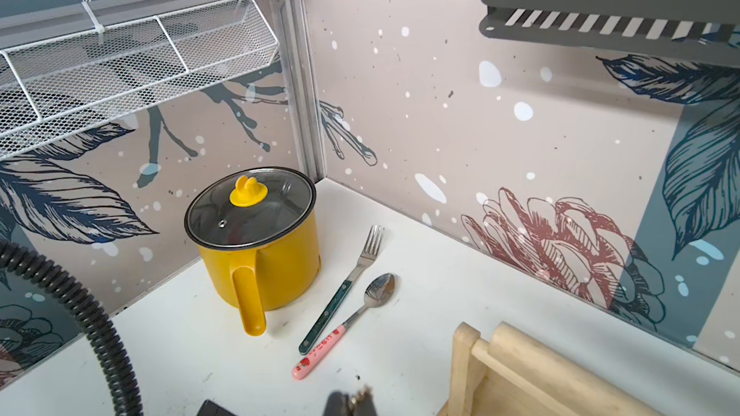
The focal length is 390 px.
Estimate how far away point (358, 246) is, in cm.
62.1
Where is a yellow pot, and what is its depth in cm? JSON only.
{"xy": [249, 217], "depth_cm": 48.7}
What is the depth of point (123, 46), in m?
0.483
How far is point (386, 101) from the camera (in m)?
0.639
